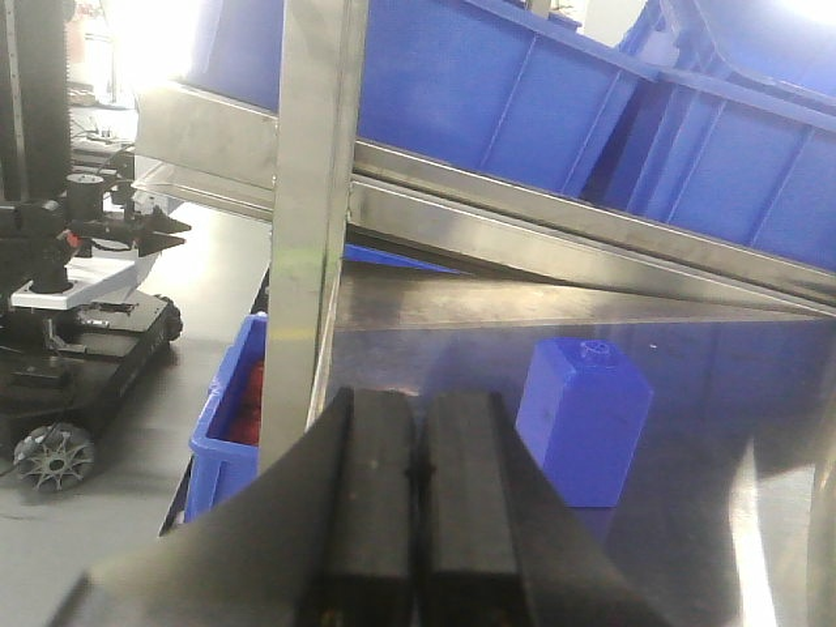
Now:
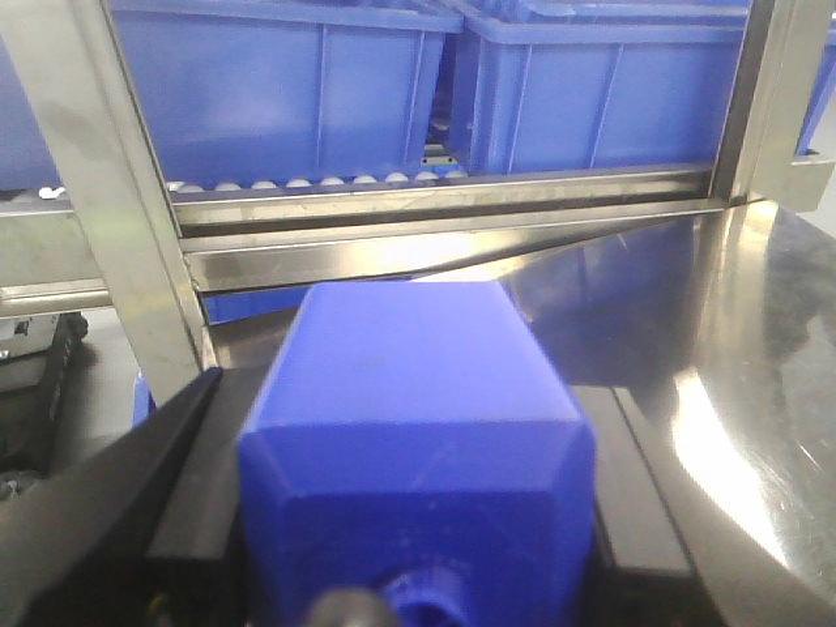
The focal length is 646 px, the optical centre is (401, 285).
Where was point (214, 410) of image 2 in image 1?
on the gripper
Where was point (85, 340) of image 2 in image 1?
[173, 343]
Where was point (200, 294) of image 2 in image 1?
[349, 227]
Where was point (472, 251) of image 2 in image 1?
[614, 280]
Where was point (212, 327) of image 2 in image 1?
[346, 262]
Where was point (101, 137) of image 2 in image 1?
[328, 40]
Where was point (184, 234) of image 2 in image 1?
[354, 170]
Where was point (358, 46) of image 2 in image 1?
[556, 65]
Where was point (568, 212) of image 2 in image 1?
[720, 278]
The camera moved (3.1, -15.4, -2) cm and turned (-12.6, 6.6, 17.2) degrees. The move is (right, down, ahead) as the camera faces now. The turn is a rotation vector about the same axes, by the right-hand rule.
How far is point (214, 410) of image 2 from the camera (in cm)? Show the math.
Match in image 1: it moves with the camera, so can't triangulate
Estimated depth ≈ 10.2 cm
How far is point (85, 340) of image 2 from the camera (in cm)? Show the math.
Match in image 1: (173, 343)
Lens distortion: small
With the camera's turn undone = (173, 343) rotated by (12.6, -6.6, -17.2) degrees = (96, 281)
Disparity in y = 281 - 340 = -59 px
Pixels from centre = 281 - 285 = -4 px
Depth = (focal length × move down - pixels from centre × move ahead) / disparity = (646 × (-15.4) - (-4) × (-2)) / (-59) = (-9948.4 - 8) / (-59) = -9956.4 / (-59) = 168.8 cm
